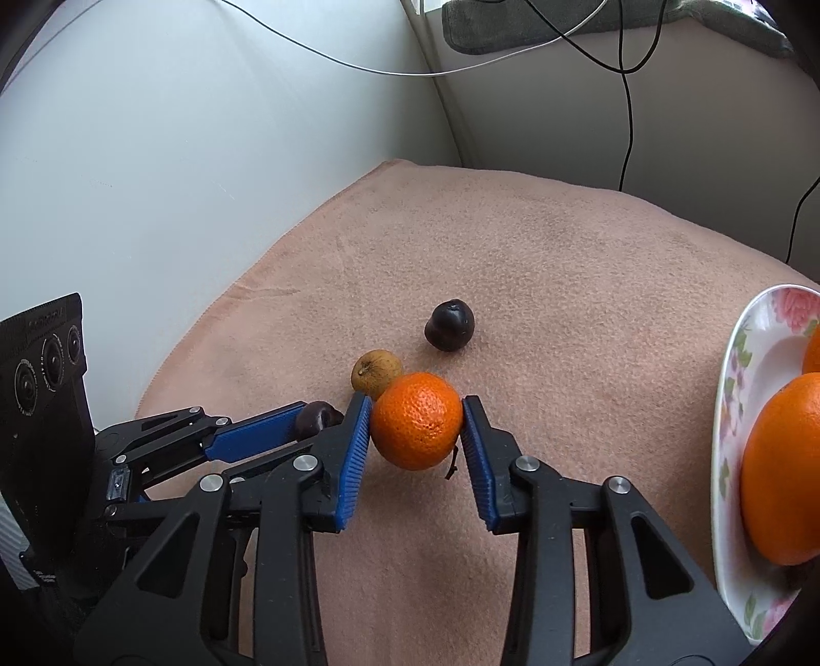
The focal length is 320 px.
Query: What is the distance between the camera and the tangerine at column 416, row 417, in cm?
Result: 10 cm
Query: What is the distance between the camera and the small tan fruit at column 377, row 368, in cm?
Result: 16 cm
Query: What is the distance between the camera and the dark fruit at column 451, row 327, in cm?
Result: 16 cm
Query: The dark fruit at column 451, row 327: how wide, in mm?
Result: 23 mm
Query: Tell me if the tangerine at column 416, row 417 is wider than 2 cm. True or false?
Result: true
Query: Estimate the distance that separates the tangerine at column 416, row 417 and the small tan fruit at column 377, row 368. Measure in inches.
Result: 2 in
